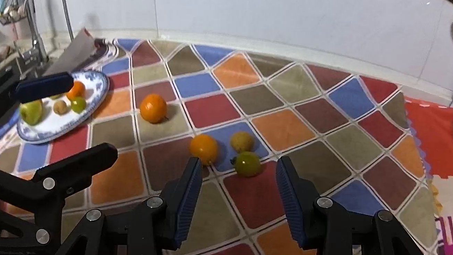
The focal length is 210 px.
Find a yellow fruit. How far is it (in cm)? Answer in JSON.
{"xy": [241, 141], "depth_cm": 24.2}
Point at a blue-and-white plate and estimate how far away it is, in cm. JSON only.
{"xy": [96, 98], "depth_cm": 30.7}
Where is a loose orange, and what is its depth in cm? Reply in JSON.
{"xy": [153, 107], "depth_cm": 26.9}
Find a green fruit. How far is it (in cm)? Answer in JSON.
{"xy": [247, 164], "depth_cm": 21.6}
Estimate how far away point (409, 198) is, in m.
0.188
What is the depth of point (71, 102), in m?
0.275
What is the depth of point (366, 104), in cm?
33.4
